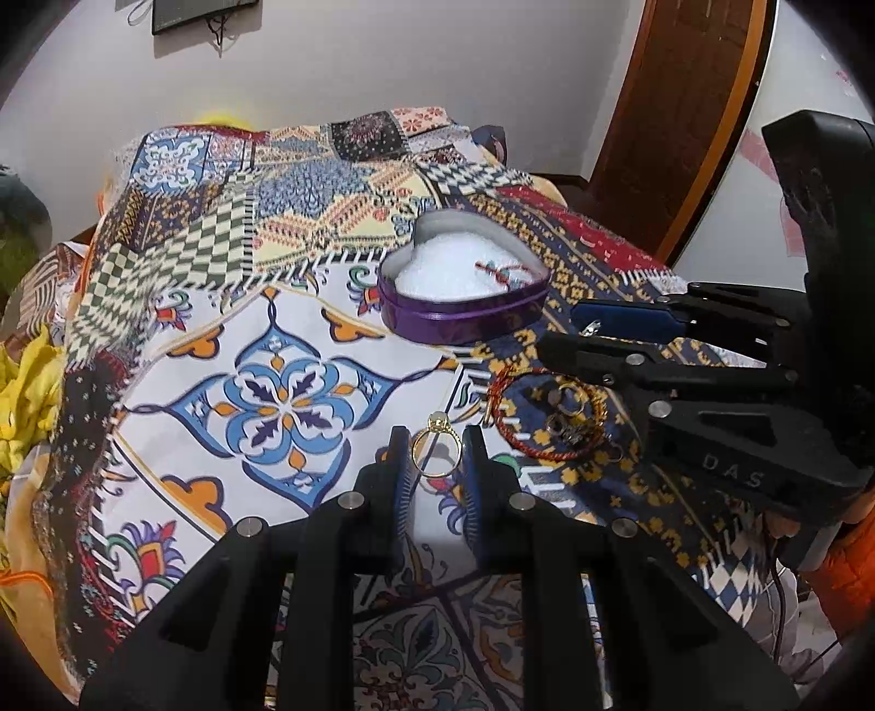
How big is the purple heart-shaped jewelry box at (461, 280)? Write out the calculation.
Physical size ≈ 9.8 cm
Opposite edges: (380, 263), (544, 299)
Size in the image = sqrt((544 - 380)^2 + (299 - 263)^2) = 168 px
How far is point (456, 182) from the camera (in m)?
0.329
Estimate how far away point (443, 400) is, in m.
0.170
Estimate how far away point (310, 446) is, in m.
0.136
